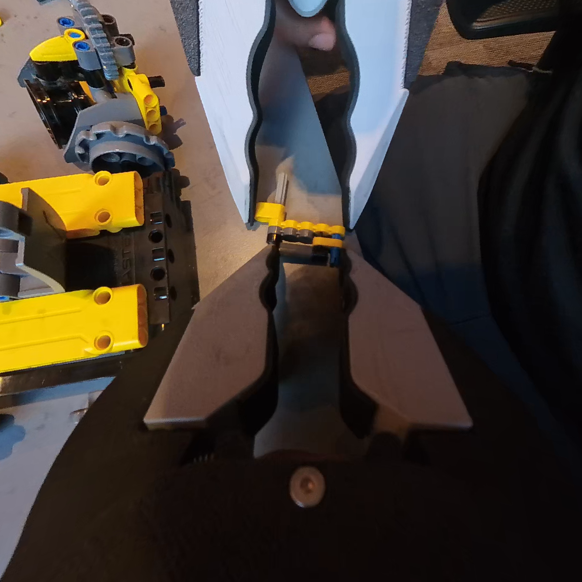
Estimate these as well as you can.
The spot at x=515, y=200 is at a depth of 20.4 centimeters.
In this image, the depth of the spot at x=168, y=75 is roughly 17.9 centimeters.
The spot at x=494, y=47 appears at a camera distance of 95.8 centimeters.
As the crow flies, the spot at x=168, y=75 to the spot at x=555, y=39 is 39.3 centimeters.
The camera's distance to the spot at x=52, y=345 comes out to 11.1 centimeters.
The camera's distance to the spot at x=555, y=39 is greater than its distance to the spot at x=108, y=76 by 14.5 centimeters.
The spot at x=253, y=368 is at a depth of 7.6 centimeters.
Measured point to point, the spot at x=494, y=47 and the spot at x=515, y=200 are 122.2 centimeters apart.
